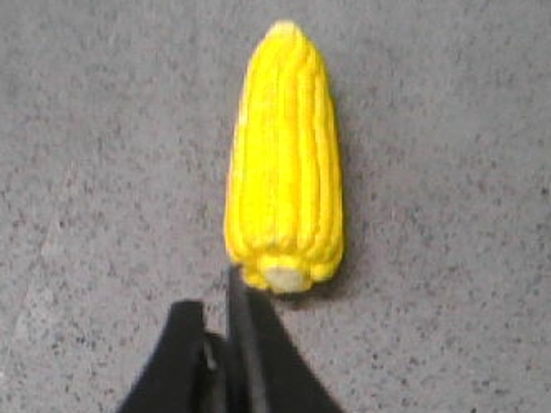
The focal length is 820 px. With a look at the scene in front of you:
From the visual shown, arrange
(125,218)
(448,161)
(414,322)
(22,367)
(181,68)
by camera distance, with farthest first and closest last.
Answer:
(181,68) → (448,161) → (125,218) → (414,322) → (22,367)

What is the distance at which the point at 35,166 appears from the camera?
1.353 feet

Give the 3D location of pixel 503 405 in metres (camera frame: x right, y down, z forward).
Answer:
(0.088, 0.076, 0.336)

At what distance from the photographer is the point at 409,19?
51.7 centimetres

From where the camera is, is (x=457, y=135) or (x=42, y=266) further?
(x=457, y=135)

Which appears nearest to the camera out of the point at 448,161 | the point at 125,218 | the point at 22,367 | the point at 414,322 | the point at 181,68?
the point at 22,367

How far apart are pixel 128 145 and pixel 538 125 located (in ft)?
0.720

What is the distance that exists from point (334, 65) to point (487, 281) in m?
0.166

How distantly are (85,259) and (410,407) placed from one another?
6.08 inches

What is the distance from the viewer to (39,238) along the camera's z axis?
38.0 centimetres

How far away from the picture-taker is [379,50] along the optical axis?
1.618 ft

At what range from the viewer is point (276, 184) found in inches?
13.73

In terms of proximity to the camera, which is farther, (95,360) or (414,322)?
(414,322)

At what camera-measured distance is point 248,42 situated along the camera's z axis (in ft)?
1.620

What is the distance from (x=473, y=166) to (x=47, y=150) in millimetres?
221

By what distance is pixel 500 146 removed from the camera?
438 millimetres

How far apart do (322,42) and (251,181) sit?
0.570 ft

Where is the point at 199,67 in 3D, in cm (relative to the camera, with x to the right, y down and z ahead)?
(-4.4, -8.2, 47.5)

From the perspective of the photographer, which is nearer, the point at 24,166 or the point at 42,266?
the point at 42,266

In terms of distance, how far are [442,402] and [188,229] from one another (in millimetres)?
135

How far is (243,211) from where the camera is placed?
345 millimetres

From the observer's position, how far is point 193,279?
1.209 ft

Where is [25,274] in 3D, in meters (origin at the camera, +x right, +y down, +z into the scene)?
(-0.113, 0.031, 0.365)
